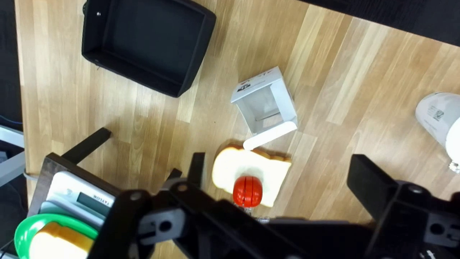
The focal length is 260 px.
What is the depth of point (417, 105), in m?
0.420
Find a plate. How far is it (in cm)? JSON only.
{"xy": [32, 224], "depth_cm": 38.5}
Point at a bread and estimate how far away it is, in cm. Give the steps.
Location: (238, 162)
Endpoints: (214, 159), (281, 183)
Apparent size = sqrt((281 - 214)^2 + (183 - 159)^2) = 71 px
True size: about 13.2 cm
Depth = focal length * true size / apparent size = 260 * 13.2 / 71 = 48.3 cm
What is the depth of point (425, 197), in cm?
11.0
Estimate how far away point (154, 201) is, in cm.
11.3
